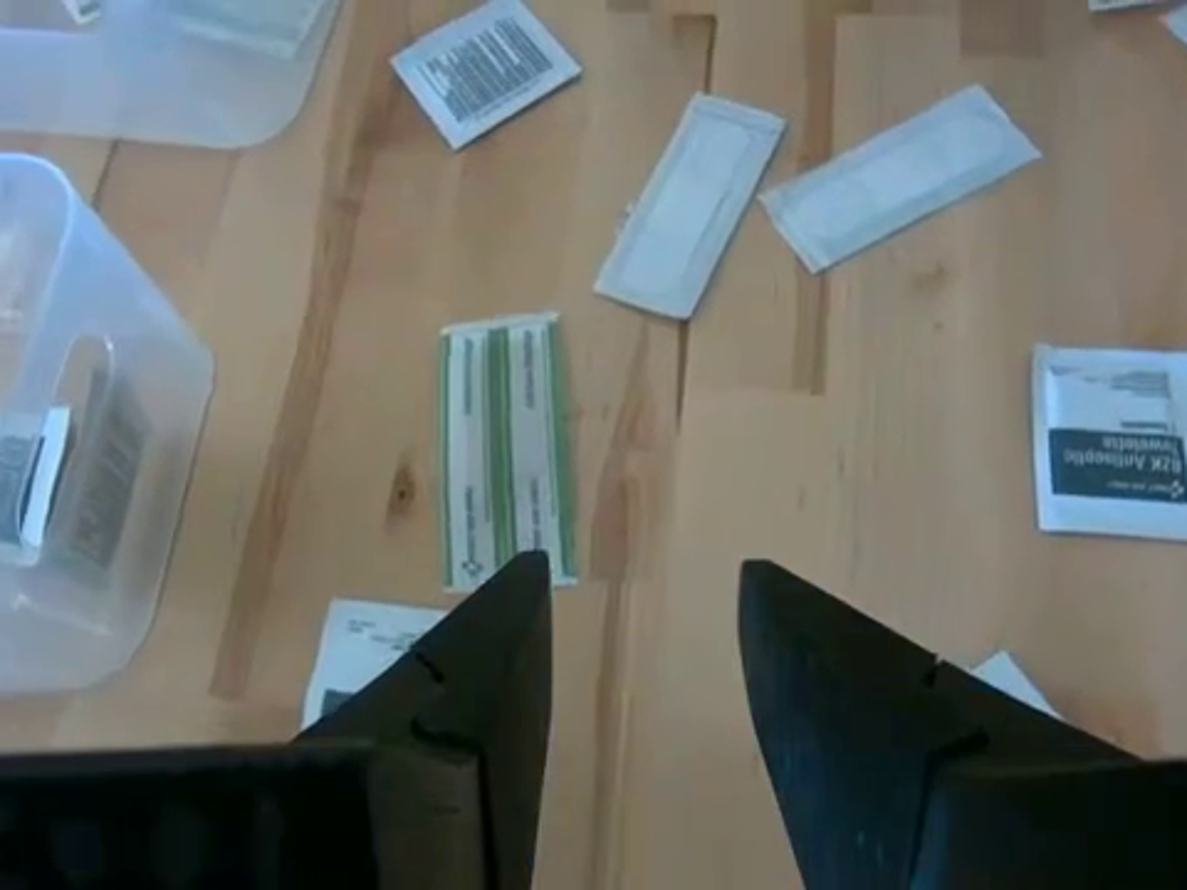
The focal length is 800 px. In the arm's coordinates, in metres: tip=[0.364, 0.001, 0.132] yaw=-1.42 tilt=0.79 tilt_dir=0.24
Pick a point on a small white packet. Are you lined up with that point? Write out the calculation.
Small white packet: at (1121, 419)
Spot straight below the gripper: (660, 707)
Gap right in the image ≈ 0.138 m
Gap up in the image ≈ 0.077 m
Image right, in the arm's axes = (cos(yaw), sin(yaw)) = (cos(-1.42), sin(-1.42)) = (0.150, -0.989)
Image up, in the arm's axes = (-sin(yaw), cos(yaw)) = (0.989, 0.150)
Move = gap right · image right + gap up · image up = 0.138 · (0.150, -0.989) + 0.077 · (0.989, 0.150) = (0.097, -0.125) m
New position = tip + move = (0.364, 0.001) + (0.097, -0.125) = (0.461, -0.124) m
Distance to move = √(0.097² + (-0.125)²) = 0.158 m
Lined up (within 0.02 m)? 0.158 ≥ 0.02, so no
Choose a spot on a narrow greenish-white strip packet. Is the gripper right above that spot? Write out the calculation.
Narrow greenish-white strip packet: at (505, 404)
Spot straight below the gripper: (660, 707)
Gap right in the image ≈ -0.046 m
Gap up in the image ≈ 0.092 m
Image right, in the arm's axes = (cos(yaw), sin(yaw)) = (cos(-1.42), sin(-1.42)) = (0.150, -0.989)
Image up, in the arm's axes = (-sin(yaw), cos(yaw)) = (0.989, 0.150)
Move = gap right · image right + gap up · image up = -0.046 · (0.150, -0.989) + 0.092 · (0.989, 0.150) = (0.084, 0.059) m
New position = tip + move = (0.364, 0.001) + (0.084, 0.059) = (0.448, 0.060) m
Distance to move = √(0.084² + 0.059²) = 0.103 m
Lined up (within 0.02 m)? 0.103 ≥ 0.02, so no
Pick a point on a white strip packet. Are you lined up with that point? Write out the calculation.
White strip packet: at (923, 164)
Spot straight below the gripper: (660, 707)
Gap right in the image ≈ 0.096 m
Gap up in the image ≈ 0.172 m
Image right, in the arm's axes = (cos(yaw), sin(yaw)) = (cos(-1.42), sin(-1.42)) = (0.150, -0.989)
Image up, in the arm's axes = (-sin(yaw), cos(yaw)) = (0.989, 0.150)
Move = gap right · image right + gap up · image up = 0.096 · (0.150, -0.989) + 0.172 · (0.989, 0.150) = (0.185, -0.069) m
New position = tip + move = (0.364, 0.001) + (0.185, -0.069) = (0.549, -0.068) m
Distance to move = √(0.185² + (-0.069)²) = 0.197 m
Lined up (within 0.02 m)? 0.197 ≥ 0.02, so no
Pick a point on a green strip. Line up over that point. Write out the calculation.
Green strip: at (555, 330)
Spot straight below the gripper: (660, 707)
Gap right in the image ≈ -0.030 m
Gap up in the image ≈ 0.118 m
Image right, in the arm's axes = (cos(yaw), sin(yaw)) = (cos(-1.42), sin(-1.42)) = (0.150, -0.989)
Image up, in the arm's axes = (-sin(yaw), cos(yaw)) = (0.989, 0.150)
Move = gap right · image right + gap up · image up = -0.030 · (0.150, -0.989) + 0.118 · (0.989, 0.150) = (0.112, 0.047) m
New position = tip + move = (0.364, 0.001) + (0.112, 0.047) = (0.476, 0.048) m
Distance to move = √(0.112² + 0.047²) = 0.121 m
Lined up already (within 0.02 m)? 0.121 ≥ 0.02, so no
